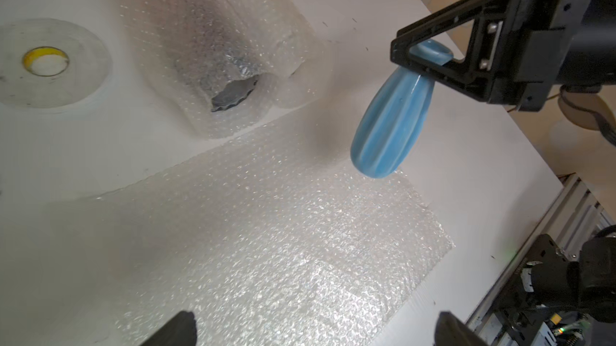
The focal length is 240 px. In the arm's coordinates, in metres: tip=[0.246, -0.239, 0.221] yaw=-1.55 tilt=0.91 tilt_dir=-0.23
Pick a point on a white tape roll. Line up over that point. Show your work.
White tape roll: at (42, 63)
Spot straight below the gripper: (258, 305)
Error right in the picture ≈ -0.276 m
Error up in the picture ≈ 0.248 m
Picture right, in the arm's axes = (cos(yaw), sin(yaw)) = (cos(-1.55), sin(-1.55)) = (0.021, -1.000)
Picture up, in the arm's axes = (-sin(yaw), cos(yaw)) = (1.000, 0.021)
Move = error right × picture right + error up × picture up = -0.276 × (0.021, -1.000) + 0.248 × (1.000, 0.021) = (0.242, 0.281) m
New position = tip + move = (0.246, -0.239) + (0.242, 0.281) = (0.488, 0.042) m
Length of the move = √(0.242² + 0.281²) = 0.371 m
Lined up already (within 0.02 m)? 0.371 ≥ 0.02, so no
